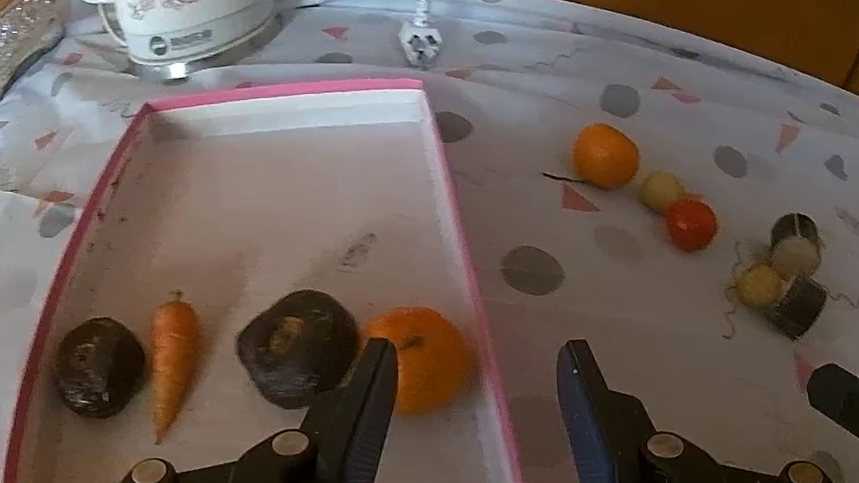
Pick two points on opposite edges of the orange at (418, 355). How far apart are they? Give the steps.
True size ≈ 3.8 cm
Opposite edges: (393, 308), (445, 403)
Size in pixels = sqrt((445 - 393)^2 + (403 - 308)^2) = 108 px
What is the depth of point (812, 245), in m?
0.242
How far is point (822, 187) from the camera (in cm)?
33.6
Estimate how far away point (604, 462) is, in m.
0.073
